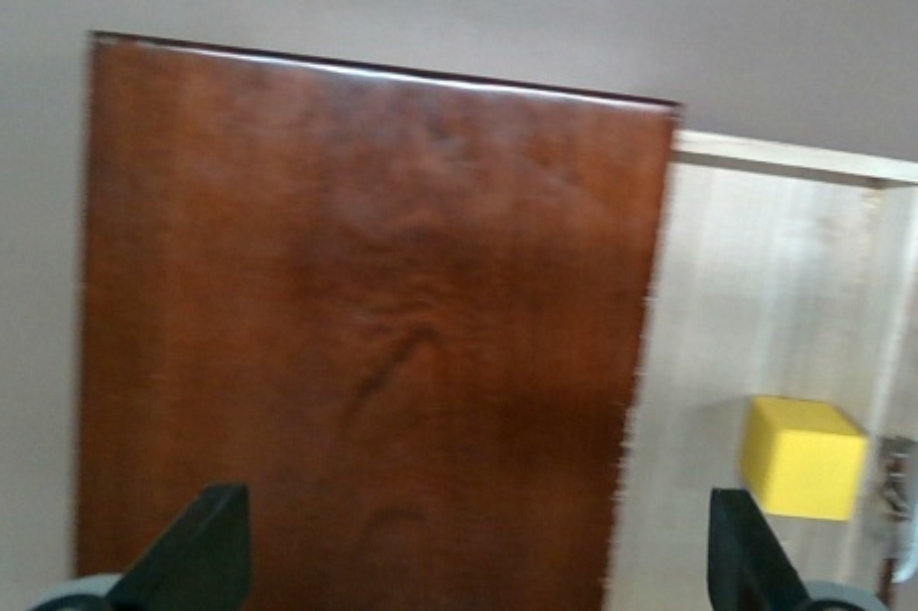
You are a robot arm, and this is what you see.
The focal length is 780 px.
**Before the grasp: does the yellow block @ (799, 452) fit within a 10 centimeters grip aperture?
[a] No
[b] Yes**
b

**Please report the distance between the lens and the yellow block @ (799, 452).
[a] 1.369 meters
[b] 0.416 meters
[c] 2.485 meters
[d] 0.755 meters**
b

